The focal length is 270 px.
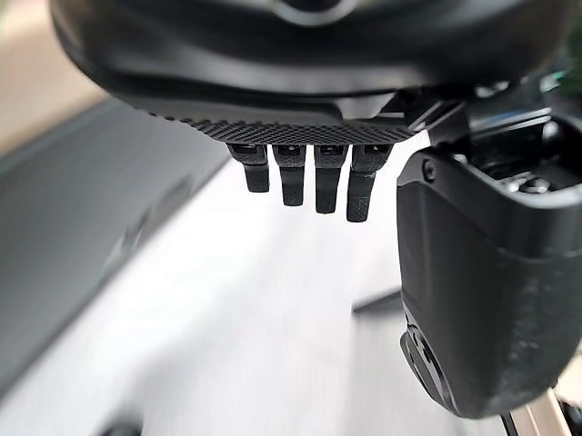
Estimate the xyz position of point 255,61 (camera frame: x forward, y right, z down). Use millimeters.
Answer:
(50, -9, -30)

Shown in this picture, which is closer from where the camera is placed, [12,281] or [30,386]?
[12,281]

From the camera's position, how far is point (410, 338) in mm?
105

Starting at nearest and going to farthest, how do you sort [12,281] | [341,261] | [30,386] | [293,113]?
[293,113] < [12,281] < [30,386] < [341,261]

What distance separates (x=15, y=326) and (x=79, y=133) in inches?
10.33

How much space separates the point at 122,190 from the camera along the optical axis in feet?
1.123

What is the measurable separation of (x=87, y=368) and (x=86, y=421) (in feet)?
0.245

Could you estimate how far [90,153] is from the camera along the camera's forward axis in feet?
0.820

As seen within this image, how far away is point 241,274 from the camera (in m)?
0.621

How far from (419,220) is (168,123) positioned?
366mm

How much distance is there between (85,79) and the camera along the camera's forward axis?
200 millimetres

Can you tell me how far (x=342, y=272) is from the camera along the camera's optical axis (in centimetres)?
75.7

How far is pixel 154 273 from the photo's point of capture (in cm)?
54.0

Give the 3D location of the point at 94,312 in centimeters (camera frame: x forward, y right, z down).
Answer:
(47.2, -36.3, 14.6)

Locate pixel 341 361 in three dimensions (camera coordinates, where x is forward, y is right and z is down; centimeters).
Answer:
(64.4, 8.5, 31.4)

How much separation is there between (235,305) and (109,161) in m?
0.388

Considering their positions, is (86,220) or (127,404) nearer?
(86,220)

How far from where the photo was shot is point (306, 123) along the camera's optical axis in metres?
0.068

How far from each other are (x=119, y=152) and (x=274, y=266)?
43.2 centimetres

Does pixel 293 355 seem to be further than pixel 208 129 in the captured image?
Yes

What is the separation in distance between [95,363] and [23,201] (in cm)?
35.2

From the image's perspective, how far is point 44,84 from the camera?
174 mm

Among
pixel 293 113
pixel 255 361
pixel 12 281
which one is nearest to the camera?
pixel 293 113
